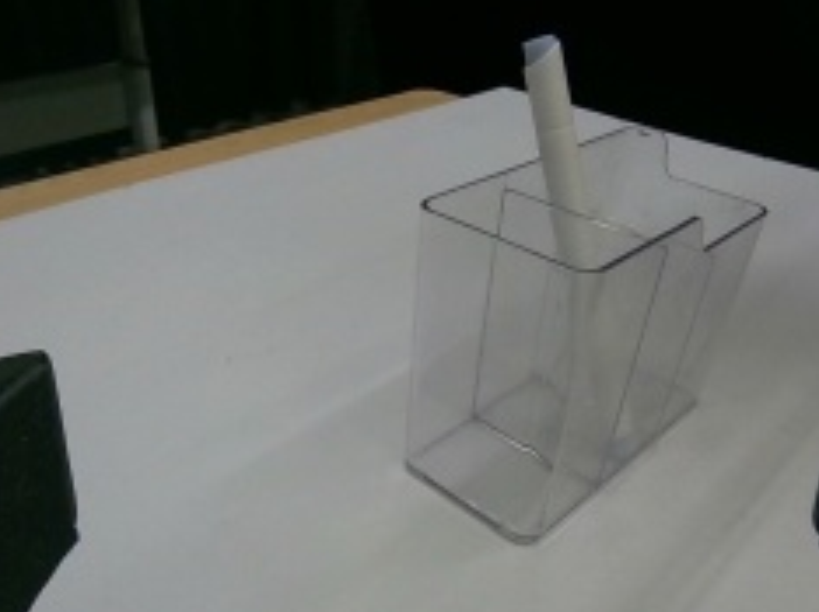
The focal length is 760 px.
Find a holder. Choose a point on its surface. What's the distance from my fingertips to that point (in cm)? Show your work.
Where the fingertips would meet: at (422, 380), depth ~ 10.8 cm
Holder: at (572, 302), depth ~ 20.3 cm
Ahead = object depth - fingertip depth = 20.3 - 10.8 = 9.5 cm
Right of the fingertips ~ 4.4 cm
Down from the fingertips ~ -2.5 cm
Distance = sqrt(ahead**2 + right**2 + down**2) = sqrt(9.5**2 + 4.4**2 + (-2.5)**2) = 10.8 cm
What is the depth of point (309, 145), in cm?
56.9
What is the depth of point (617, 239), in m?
0.256
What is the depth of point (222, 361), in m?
0.339
